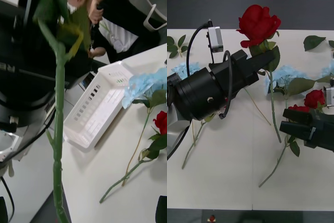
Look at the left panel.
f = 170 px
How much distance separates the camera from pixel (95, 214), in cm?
That's 43.6 cm.
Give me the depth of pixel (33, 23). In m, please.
About 0.138 m.
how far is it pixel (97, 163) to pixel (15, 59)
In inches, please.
It comes to 19.8 in.
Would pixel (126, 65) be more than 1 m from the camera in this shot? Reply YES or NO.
NO
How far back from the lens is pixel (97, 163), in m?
0.580 m.
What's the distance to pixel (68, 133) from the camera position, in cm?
I'd say 75.0 cm.
